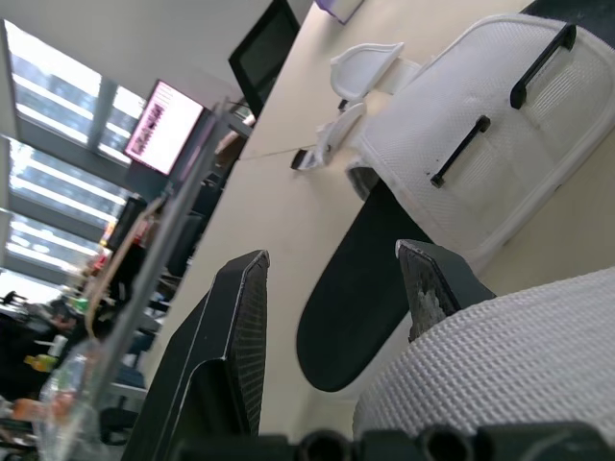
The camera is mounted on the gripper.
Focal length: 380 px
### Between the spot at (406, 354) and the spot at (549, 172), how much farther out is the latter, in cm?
Roughly 9.6 centimetres.

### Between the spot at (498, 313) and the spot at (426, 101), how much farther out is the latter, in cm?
Roughly 12.8 centimetres.

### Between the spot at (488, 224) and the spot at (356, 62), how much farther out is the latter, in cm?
Roughly 13.9 centimetres.

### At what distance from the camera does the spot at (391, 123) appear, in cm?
Roughly 19.1 centimetres.

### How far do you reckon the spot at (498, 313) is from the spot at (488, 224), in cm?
Roughly 11.9 centimetres.

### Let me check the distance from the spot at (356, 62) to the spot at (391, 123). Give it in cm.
Roughly 14.5 centimetres.

